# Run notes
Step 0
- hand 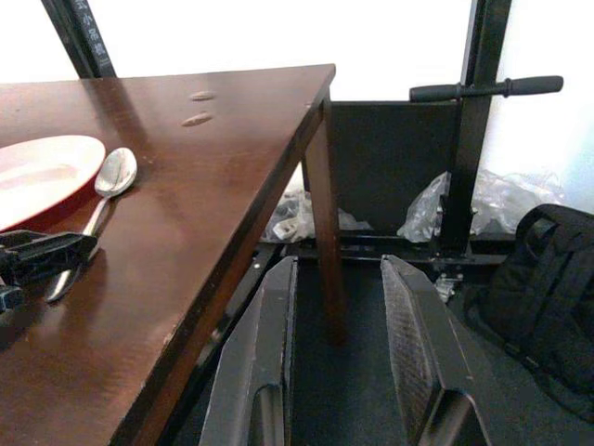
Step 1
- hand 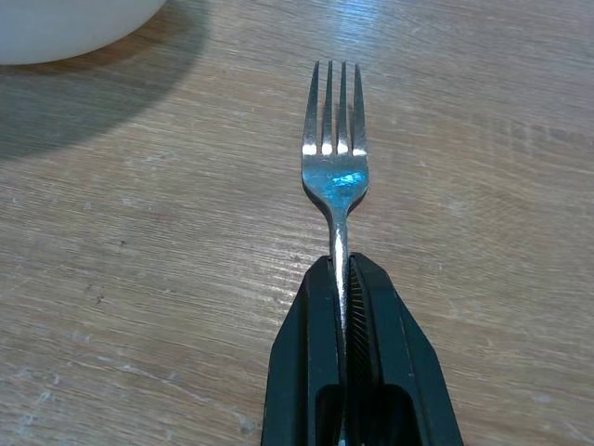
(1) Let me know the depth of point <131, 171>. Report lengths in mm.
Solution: 129 millimetres.
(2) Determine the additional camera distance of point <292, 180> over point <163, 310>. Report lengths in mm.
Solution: 23 millimetres.
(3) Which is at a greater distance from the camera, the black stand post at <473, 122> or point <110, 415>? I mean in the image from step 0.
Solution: The black stand post at <473, 122>.
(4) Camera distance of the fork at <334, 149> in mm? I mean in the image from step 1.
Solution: 114 millimetres.
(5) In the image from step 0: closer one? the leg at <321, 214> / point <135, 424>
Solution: Point <135, 424>.
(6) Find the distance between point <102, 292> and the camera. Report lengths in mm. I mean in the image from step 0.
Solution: 258 millimetres.
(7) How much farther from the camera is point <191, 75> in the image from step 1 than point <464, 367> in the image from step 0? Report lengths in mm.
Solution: 85 millimetres.
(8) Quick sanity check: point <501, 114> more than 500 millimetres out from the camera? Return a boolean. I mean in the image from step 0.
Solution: True
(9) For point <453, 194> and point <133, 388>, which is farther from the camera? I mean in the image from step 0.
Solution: Point <453, 194>.
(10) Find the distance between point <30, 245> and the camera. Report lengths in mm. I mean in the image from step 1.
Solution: 116 millimetres.
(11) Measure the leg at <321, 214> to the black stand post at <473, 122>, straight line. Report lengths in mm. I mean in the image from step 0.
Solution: 375 millimetres.
